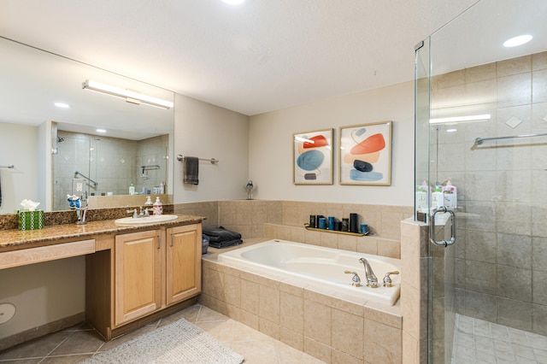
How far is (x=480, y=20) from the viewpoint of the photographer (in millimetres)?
1641

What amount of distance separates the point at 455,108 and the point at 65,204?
11.8 feet

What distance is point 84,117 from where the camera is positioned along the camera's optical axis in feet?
7.63

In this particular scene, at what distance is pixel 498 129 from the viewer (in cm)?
199

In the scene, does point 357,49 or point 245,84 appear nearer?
point 357,49

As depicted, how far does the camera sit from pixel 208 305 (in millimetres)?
2576

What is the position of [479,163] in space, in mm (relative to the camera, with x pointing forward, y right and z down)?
(2068, 1742, -155)

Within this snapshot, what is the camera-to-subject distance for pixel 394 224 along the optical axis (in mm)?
2727

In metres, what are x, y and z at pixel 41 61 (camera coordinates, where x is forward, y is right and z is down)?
(2.05, -1.94, -1.01)

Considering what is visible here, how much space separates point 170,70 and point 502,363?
3569 millimetres

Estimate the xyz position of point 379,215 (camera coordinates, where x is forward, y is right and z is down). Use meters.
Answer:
(2.82, 1.23, 0.39)

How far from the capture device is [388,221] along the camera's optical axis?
2764mm

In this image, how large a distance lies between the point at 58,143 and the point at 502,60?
3.79 m

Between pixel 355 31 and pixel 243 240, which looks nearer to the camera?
pixel 355 31

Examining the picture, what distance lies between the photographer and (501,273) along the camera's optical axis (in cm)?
205

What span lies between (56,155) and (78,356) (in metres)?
1.63

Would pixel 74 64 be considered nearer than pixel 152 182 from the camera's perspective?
Yes

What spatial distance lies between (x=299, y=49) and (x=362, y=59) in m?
0.60

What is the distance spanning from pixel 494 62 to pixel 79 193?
3.79m

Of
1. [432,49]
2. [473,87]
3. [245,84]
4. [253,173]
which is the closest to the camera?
[432,49]

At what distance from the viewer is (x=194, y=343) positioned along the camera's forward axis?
1.99m

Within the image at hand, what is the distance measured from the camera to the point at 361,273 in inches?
98.4

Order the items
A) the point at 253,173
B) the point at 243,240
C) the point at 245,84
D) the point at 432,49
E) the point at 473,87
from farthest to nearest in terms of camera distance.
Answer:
the point at 253,173
the point at 243,240
the point at 245,84
the point at 473,87
the point at 432,49
